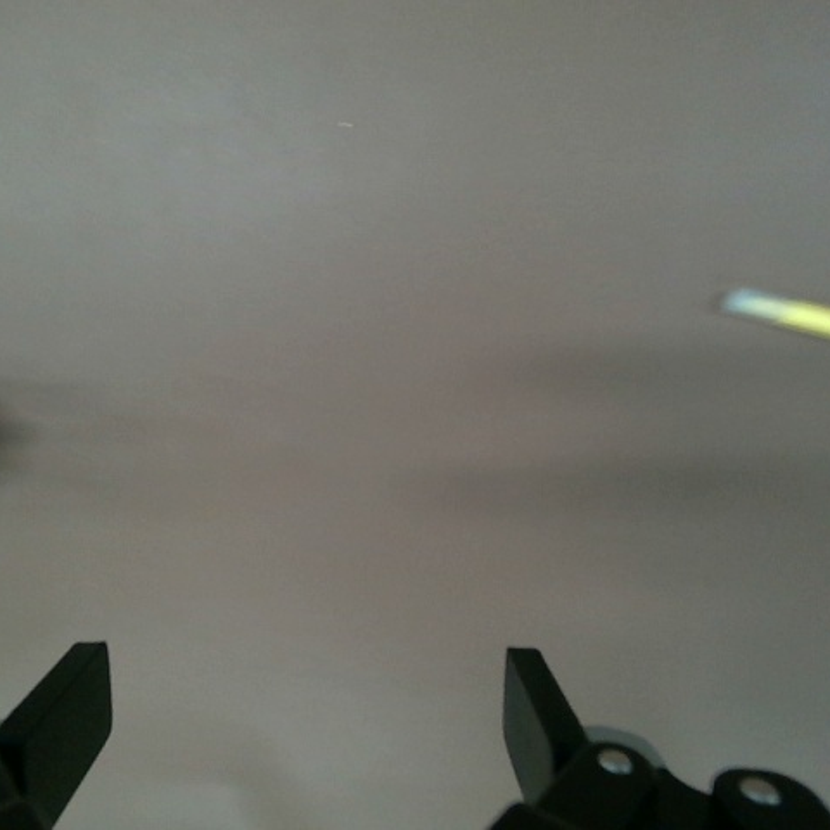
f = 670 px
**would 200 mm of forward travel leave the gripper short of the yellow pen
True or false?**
true

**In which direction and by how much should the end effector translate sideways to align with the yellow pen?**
326 mm to the right

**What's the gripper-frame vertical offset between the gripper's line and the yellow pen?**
92 mm up

